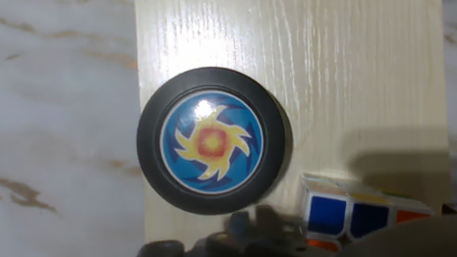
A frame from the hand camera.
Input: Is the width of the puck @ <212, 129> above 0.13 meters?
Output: no
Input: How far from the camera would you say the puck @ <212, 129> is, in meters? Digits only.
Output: 0.214
